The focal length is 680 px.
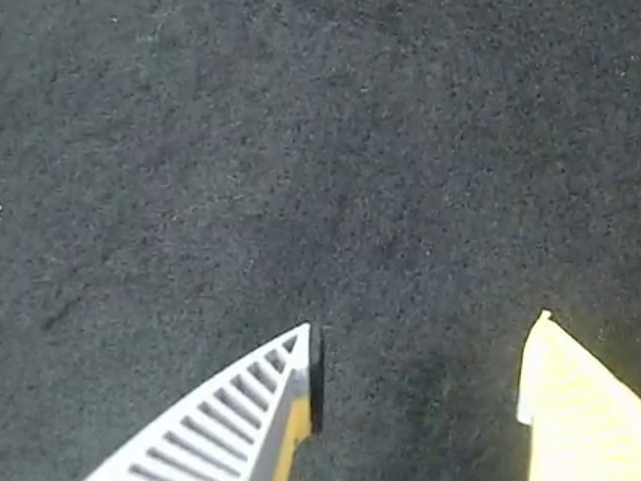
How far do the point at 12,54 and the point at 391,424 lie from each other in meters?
0.146

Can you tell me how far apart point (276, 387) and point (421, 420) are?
0.060 meters

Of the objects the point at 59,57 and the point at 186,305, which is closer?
the point at 186,305

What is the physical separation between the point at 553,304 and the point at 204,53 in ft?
0.383

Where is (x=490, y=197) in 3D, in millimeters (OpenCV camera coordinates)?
(44, -11, 177)

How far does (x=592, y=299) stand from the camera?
168 mm

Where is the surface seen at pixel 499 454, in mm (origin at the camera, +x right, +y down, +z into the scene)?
(42, 50, 159)

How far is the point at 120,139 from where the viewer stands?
0.188m

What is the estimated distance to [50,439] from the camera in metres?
0.168

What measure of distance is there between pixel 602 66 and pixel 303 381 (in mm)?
129

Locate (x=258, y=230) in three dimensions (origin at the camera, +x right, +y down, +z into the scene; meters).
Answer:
(-0.016, -0.003, 0.178)

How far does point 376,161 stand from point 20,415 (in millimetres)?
108

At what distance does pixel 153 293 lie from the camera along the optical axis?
0.175 m

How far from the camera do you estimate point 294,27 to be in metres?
0.195

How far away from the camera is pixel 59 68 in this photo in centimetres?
19.6

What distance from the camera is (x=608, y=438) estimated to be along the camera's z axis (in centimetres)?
9.4

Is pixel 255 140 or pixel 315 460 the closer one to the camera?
pixel 315 460

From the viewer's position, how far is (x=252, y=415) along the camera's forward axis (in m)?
0.106

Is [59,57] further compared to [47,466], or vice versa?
[59,57]

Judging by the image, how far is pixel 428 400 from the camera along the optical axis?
0.536ft

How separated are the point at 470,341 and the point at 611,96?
7.9 centimetres
